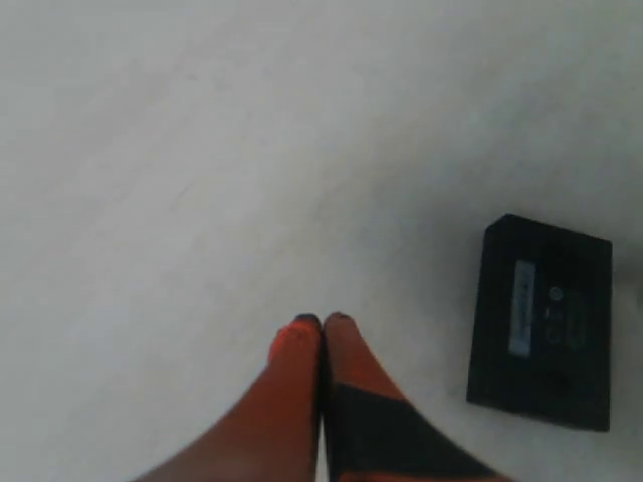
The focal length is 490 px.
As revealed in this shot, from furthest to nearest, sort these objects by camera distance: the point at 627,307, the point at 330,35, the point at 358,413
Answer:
the point at 330,35, the point at 627,307, the point at 358,413

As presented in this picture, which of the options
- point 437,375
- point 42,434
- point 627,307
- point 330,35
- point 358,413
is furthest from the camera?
point 330,35

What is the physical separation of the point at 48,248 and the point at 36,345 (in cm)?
4.0

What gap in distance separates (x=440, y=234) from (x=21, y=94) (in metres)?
0.209

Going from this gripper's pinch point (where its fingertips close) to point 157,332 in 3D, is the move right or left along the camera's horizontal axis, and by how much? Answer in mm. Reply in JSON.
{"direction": "left", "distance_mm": 68}

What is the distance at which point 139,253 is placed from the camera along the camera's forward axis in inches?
8.46

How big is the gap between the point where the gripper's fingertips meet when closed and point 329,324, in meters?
0.013

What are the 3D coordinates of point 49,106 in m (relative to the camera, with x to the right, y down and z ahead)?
(-0.127, -0.053, 0.234)

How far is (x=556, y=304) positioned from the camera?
0.687 ft

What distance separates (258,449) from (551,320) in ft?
0.577

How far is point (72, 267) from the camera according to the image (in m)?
0.209

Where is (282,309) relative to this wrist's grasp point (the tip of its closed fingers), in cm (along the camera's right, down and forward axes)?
(-1.8, 0.8, 9.5)

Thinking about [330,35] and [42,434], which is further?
[330,35]

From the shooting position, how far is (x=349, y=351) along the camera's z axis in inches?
3.79

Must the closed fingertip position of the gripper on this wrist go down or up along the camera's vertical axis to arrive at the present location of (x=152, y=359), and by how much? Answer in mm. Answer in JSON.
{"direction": "down", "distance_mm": 25}

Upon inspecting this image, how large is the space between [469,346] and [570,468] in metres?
0.062

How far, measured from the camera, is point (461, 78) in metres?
0.275

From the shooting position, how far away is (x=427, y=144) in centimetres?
25.6

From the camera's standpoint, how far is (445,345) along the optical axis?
220 millimetres

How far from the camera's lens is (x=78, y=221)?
21.6cm

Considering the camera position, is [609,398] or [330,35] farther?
[330,35]

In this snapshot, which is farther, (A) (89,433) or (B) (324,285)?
(B) (324,285)

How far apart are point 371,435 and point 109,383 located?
15.7cm

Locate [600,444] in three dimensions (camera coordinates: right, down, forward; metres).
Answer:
(0.121, 0.097, 0.215)

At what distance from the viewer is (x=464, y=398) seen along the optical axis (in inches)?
8.38

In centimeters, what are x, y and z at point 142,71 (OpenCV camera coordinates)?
(-8.9, -7.3, 24.8)
